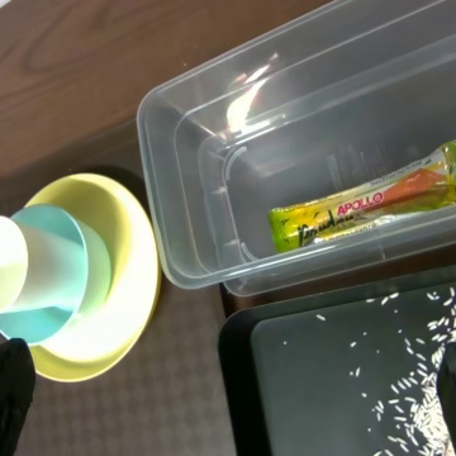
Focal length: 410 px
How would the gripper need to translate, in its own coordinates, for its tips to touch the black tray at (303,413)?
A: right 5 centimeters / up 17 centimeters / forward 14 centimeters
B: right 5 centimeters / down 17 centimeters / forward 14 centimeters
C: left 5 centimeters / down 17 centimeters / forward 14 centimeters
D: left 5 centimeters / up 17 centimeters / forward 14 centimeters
B
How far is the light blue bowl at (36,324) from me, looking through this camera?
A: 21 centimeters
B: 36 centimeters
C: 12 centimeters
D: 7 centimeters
B
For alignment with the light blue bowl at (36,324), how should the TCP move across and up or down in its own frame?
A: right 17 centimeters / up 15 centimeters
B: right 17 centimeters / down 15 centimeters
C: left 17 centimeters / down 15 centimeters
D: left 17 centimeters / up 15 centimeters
C
